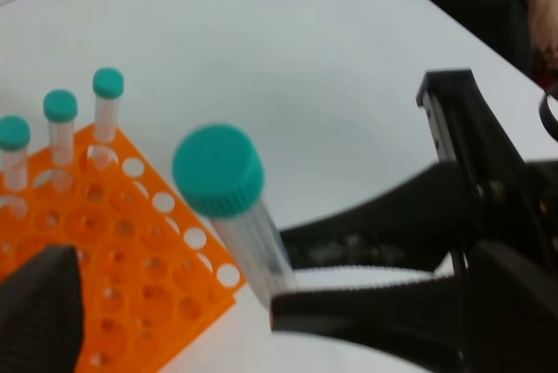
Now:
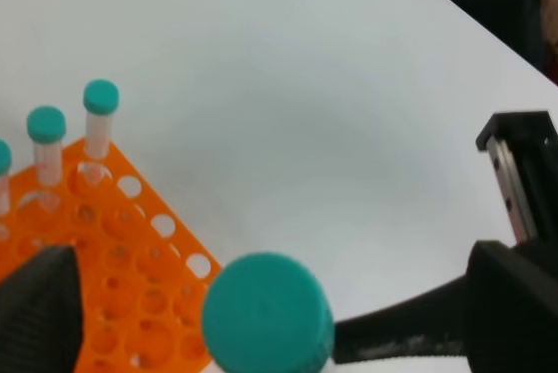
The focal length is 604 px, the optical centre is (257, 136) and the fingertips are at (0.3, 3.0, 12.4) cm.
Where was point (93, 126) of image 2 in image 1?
[101, 111]
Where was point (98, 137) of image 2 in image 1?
[105, 122]
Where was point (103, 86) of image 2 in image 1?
[110, 73]
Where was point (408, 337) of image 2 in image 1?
[346, 236]
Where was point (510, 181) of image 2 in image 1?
[438, 126]
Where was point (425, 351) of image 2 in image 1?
[365, 258]
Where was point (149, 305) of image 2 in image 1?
[151, 272]
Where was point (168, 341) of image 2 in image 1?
[168, 304]
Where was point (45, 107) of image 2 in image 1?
[59, 90]
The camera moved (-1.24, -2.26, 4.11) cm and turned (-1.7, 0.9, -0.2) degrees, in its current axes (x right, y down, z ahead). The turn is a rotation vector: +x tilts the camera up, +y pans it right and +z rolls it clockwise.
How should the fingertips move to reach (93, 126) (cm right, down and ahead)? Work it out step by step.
Match in image 1: (101, 111)
Lens distortion: small
Without the rotation = (101, 111) rotated by (1.7, -0.9, 0.2) degrees = (91, 92)
Shift in y = 92 - 126 = -34 px
Pixels from centre = 92 - 136 = -44 px
Depth = (focal length × move down - pixels from centre × move ahead) / shift = (604 × (-2.26) - (-44) × 4.11) / (-34) = (-1365.04 - (-180.84)) / (-34) = -1184.2 / (-34) = 34.8 cm
Right of the camera = (x - centre x) × depth / focal length = (93 - 257) × 34.8 / 604 = -9.4 cm
Down from the camera = (y - centre y) × depth / focal length = (126 - 136) × 34.8 / 604 = -0.6 cm
From the fingertips = (right, down, depth) - fingertips = (-9.4, -0.6, 34.8) - (0.3, 3.0, 12.4) = (-9.7, -3.6, 22.4) cm
Would closing now pinch that exact spot? no
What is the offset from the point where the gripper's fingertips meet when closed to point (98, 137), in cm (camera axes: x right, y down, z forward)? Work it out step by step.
Match in image 1: (105, 122)
Lens distortion: small
Without the rotation = (105, 122) rotated by (1.7, -0.9, 0.2) degrees = (95, 103)
Shift in y = 103 - 137 = -34 px
Pixels from centre = 103 - 136 = -33 px
Depth = (focal length × move down - pixels from centre × move ahead) / shift = (604 × (-2.26) - (-33) × 4.11) / (-34) = (-1365.04 - (-135.63)) / (-34) = -1229.41 / (-34) = 36.2 cm
Right of the camera = (x - centre x) × depth / focal length = (98 - 257) × 36.2 / 604 = -9.5 cm
Down from the camera = (y - centre y) × depth / focal length = (137 - 136) × 36.2 / 604 = 0.1 cm
From the fingertips = (right, down, depth) - fingertips = (-9.5, 0.1, 36.2) - (0.3, 3.0, 12.4) = (-9.8, -2.9, 23.8) cm
Would closing now pinch that exact spot? no
